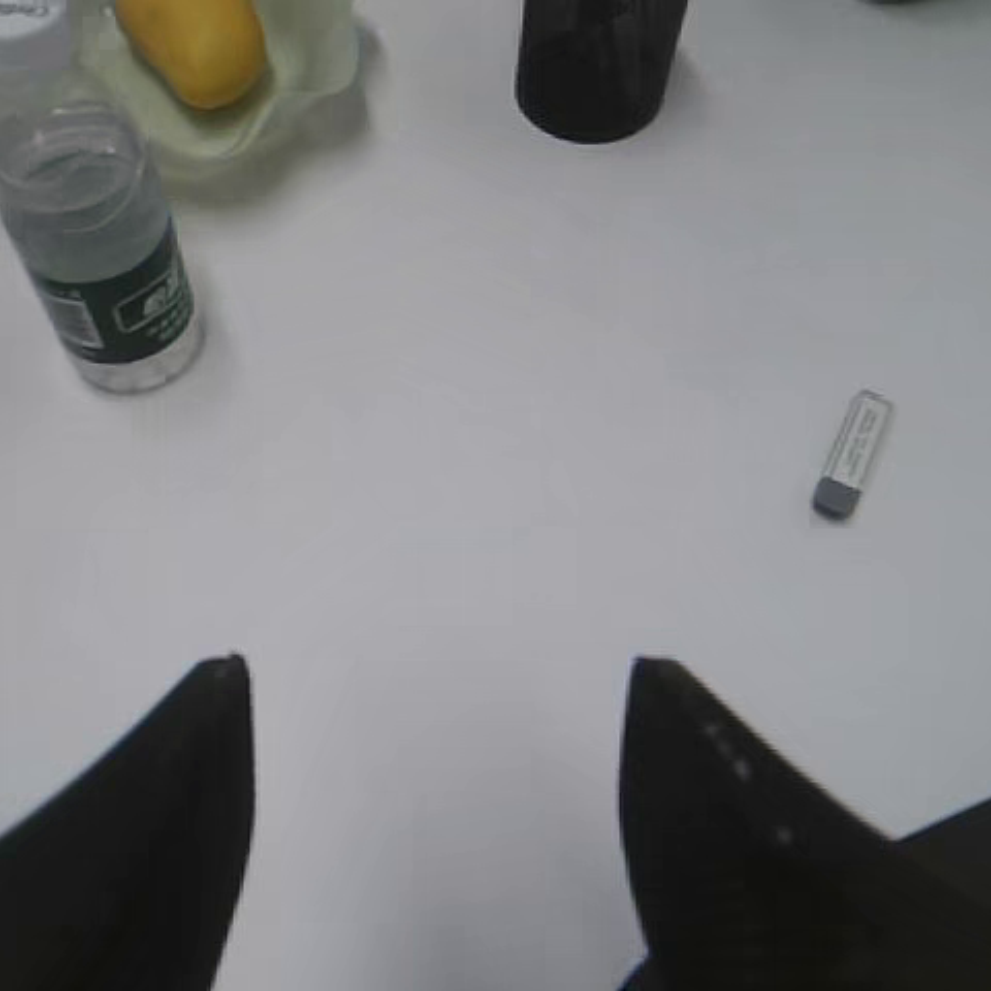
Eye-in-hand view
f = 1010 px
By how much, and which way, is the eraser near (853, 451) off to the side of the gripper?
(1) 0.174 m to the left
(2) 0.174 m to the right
2
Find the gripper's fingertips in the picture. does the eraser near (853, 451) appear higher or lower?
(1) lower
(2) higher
2
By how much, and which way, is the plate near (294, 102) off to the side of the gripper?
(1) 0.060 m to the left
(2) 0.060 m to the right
1
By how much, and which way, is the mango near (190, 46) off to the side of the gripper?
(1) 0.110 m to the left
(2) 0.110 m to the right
1
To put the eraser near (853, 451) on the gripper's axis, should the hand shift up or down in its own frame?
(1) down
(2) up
1
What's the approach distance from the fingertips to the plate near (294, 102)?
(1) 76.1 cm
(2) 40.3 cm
2
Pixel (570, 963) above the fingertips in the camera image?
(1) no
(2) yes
1
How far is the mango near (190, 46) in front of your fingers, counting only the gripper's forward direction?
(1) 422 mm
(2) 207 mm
1
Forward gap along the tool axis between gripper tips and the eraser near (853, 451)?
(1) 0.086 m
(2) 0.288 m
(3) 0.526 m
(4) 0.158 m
2
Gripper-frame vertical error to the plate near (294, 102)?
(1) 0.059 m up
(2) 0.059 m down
1
